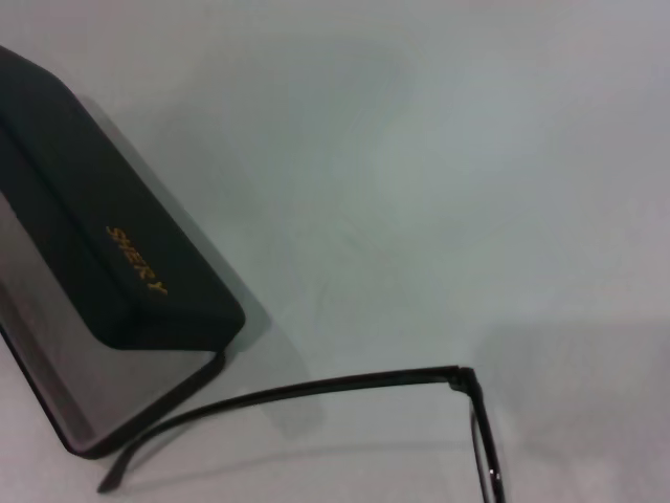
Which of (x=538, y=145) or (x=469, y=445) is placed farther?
(x=538, y=145)

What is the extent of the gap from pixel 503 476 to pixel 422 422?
0.120 ft

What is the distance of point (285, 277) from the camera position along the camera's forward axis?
0.290 meters

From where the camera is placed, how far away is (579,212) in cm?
29.9

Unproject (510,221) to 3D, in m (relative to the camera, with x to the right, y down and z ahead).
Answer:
(0.079, -0.015, 0.299)

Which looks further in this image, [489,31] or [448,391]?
[489,31]

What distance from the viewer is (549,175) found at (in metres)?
0.308

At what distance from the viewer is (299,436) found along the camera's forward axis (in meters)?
0.259

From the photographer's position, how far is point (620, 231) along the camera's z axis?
0.295m

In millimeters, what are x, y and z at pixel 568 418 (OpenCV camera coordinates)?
(92, 67, 259)

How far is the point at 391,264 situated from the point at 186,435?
11.4 cm

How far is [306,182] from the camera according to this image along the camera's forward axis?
314mm

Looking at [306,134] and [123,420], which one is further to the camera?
[306,134]

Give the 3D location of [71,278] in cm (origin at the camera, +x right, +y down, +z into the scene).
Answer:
(-8.8, 0.8, 20.8)

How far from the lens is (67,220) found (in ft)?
0.705

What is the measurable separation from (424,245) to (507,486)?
0.108 meters

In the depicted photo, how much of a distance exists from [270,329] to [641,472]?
16.0 cm

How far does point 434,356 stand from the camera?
10.70 inches

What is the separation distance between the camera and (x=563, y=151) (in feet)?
1.029

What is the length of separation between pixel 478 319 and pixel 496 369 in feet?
0.075

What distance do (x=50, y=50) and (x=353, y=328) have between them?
0.235 meters
